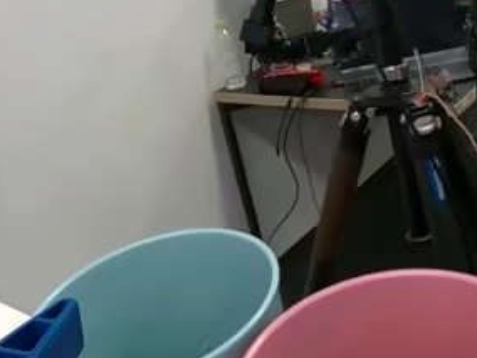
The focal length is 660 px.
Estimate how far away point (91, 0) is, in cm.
164.2
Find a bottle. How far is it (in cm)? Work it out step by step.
Pixel: (225, 57)
Endpoints: (215, 30), (235, 89)
Apparent span = sqrt((235 - 215)^2 + (89 - 30)^2) = 62 px
Physical span ≈ 18.8 cm
Distance = focal length * physical span / apparent span = 660 * 18.8 / 62 = 200.1 cm
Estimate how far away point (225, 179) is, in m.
2.070
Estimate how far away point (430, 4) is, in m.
1.861
